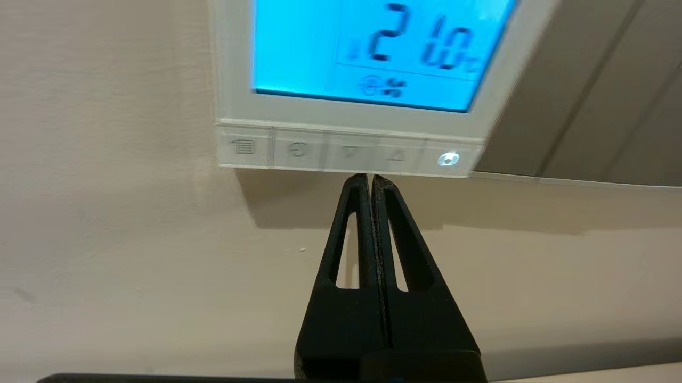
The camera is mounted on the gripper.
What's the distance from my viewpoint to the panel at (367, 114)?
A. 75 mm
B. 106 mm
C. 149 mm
B
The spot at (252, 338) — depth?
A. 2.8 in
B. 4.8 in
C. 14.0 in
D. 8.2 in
D
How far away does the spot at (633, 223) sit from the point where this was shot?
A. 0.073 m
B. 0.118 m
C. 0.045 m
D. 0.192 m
D
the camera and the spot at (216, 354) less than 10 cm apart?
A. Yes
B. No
B
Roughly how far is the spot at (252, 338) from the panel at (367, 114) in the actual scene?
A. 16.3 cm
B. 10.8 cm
A
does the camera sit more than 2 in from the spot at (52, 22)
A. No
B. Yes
B
